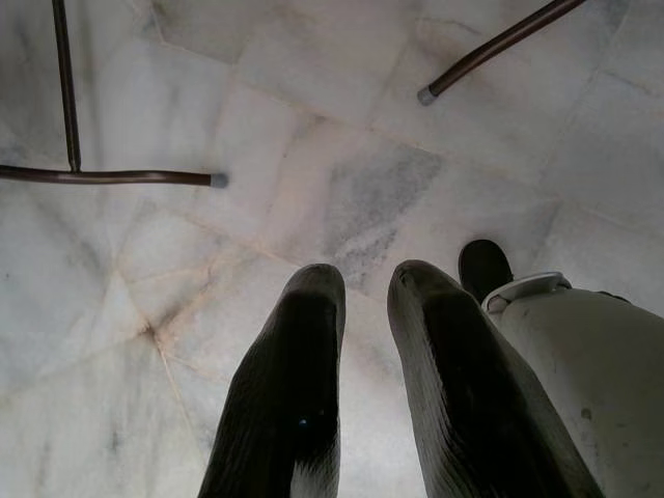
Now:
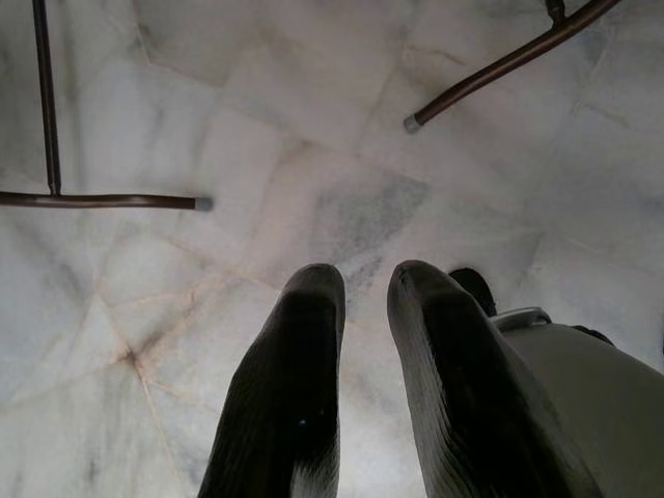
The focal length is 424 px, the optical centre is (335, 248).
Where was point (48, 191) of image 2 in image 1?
[68, 168]
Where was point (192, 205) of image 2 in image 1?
[208, 182]
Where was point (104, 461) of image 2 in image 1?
[126, 432]
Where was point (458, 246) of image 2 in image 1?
[473, 218]
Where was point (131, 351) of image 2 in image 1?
[150, 325]
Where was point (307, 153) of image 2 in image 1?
[321, 127]
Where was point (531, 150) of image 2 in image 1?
[548, 120]
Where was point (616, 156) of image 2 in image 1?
[637, 123]
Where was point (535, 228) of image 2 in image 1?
[552, 199]
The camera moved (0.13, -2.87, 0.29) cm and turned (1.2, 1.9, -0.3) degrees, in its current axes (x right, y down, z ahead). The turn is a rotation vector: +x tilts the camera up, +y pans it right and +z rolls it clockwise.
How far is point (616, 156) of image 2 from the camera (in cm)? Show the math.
In image 1: (637, 123)
Lens distortion: small
Without the rotation = (637, 123) rotated by (-1.2, -1.9, 0.3) degrees = (615, 137)
Parallax in y = 137 - 156 = -19 px
Pixels from centre = 137 - 248 = -111 px
Depth = (focal length * move down - pixels from centre * move ahead) / parallax = (424 * (-2.87) - (-111) * 0.29) / (-19) = (-1216.88 - (-32.19)) / (-19) = -1184.69 / (-19) = 62.4 cm
